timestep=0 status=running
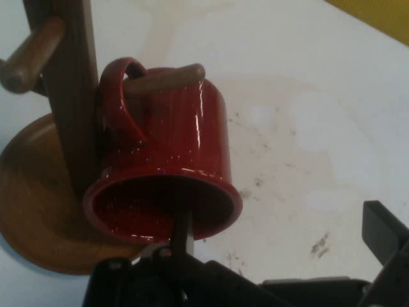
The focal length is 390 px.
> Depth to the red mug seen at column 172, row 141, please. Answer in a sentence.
The distance from the camera to the red mug seen at column 172, row 141 is 228 mm.
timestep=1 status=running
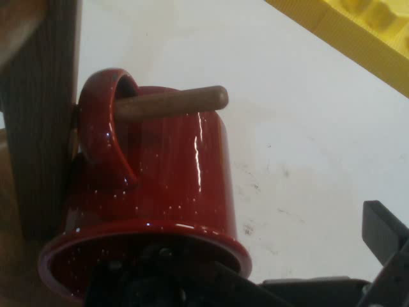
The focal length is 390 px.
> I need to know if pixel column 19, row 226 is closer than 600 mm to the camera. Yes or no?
yes
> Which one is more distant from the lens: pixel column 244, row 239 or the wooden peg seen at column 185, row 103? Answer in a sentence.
Between pixel column 244, row 239 and the wooden peg seen at column 185, row 103, the object deeper in the scene is pixel column 244, row 239.
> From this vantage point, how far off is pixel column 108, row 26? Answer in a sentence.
From the viewpoint of this photo, pixel column 108, row 26 is 379 mm away.
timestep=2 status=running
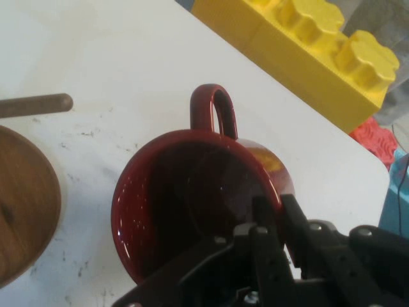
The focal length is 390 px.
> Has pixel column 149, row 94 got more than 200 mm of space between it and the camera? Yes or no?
yes
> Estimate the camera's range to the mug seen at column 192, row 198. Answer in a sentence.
The scene depth at the mug seen at column 192, row 198 is 254 mm.
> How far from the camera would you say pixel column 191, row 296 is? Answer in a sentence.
Judging by eye, pixel column 191, row 296 is 116 mm from the camera.
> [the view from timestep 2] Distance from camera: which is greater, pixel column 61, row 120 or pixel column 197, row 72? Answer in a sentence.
From the camera's viewpoint, the farther of pixel column 61, row 120 and pixel column 197, row 72 is pixel column 197, row 72.
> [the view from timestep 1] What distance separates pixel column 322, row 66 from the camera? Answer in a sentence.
The distance between the lens and pixel column 322, row 66 is 461 mm.
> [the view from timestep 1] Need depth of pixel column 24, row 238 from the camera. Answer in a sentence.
The scene depth at pixel column 24, row 238 is 246 mm.
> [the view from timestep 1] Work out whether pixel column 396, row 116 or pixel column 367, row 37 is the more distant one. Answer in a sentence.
For pixel column 396, row 116 versus pixel column 367, row 37, the deeper object is pixel column 367, row 37.
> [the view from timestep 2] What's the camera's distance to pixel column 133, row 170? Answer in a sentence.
Relative to the camera, pixel column 133, row 170 sits at a depth of 199 mm.
